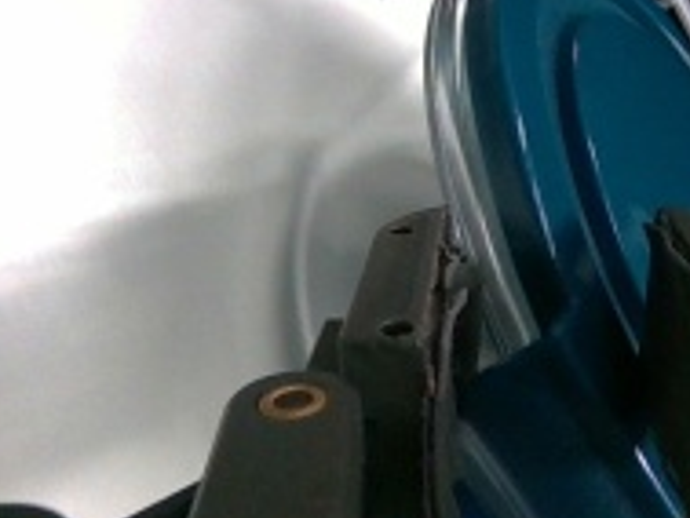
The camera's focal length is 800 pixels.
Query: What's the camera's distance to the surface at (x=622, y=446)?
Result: 9.1 centimetres
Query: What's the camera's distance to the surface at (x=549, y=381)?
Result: 9.2 centimetres
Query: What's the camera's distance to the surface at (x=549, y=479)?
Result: 9.5 centimetres
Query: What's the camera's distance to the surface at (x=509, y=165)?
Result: 10.8 centimetres
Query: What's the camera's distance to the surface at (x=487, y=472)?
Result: 10.1 centimetres
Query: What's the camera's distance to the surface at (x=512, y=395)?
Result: 9.5 centimetres
